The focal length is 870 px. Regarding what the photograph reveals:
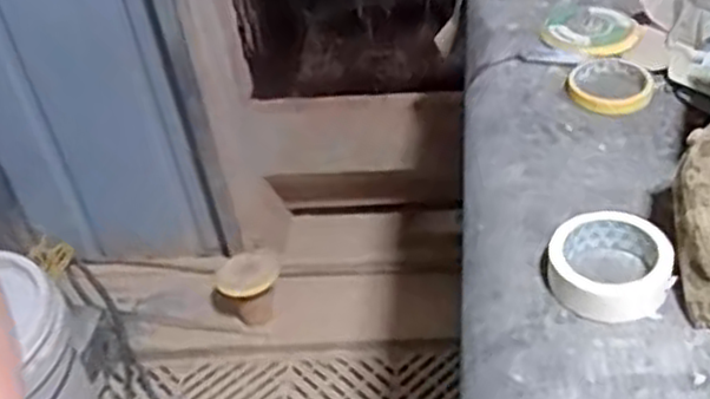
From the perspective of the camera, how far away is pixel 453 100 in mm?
1548

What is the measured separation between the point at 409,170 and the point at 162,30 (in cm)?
51.1

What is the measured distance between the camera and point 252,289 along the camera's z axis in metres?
1.645

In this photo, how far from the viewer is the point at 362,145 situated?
1673 millimetres

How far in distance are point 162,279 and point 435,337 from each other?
569mm

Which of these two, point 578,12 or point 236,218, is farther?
point 236,218

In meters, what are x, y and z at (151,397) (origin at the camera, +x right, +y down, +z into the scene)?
(-0.369, 0.360, 1.680)

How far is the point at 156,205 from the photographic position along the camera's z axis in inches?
71.19

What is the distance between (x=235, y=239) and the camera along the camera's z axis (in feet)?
6.043

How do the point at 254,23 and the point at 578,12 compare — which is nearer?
the point at 578,12

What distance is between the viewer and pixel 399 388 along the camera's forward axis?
1600 millimetres

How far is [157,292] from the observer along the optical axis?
5.982 ft

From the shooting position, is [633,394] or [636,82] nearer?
[633,394]

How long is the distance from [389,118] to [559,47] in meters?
0.680

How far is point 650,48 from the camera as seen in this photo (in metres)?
0.982

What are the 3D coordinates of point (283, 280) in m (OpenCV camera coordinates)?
(-0.149, 0.170, 1.896)

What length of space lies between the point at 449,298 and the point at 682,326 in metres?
1.100

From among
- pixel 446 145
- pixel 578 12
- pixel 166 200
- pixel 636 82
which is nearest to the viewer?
pixel 636 82

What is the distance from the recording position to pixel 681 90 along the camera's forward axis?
904 mm

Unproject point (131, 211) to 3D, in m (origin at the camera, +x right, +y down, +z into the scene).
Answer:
(-0.445, 0.022, 1.820)

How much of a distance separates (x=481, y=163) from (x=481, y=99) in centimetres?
11.1

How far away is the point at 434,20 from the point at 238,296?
746 millimetres

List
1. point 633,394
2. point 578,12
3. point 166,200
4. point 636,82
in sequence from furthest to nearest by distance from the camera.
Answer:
point 166,200 → point 578,12 → point 636,82 → point 633,394
